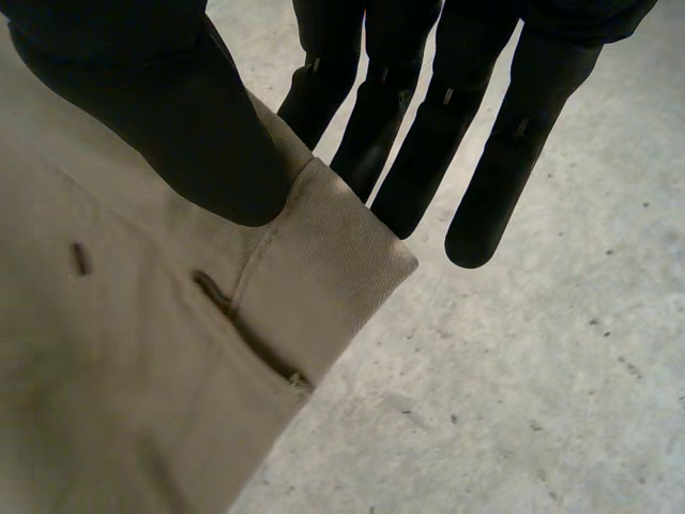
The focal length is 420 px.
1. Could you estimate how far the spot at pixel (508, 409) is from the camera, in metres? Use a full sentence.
The depth of the spot at pixel (508, 409) is 0.557 m.
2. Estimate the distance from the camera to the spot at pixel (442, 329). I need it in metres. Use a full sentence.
The spot at pixel (442, 329) is at a depth of 0.599 m.
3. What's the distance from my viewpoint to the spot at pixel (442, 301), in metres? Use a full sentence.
Looking through the camera, the spot at pixel (442, 301) is about 0.617 m away.
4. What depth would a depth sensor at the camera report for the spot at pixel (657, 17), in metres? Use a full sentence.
The range from the camera to the spot at pixel (657, 17) is 0.912 m.
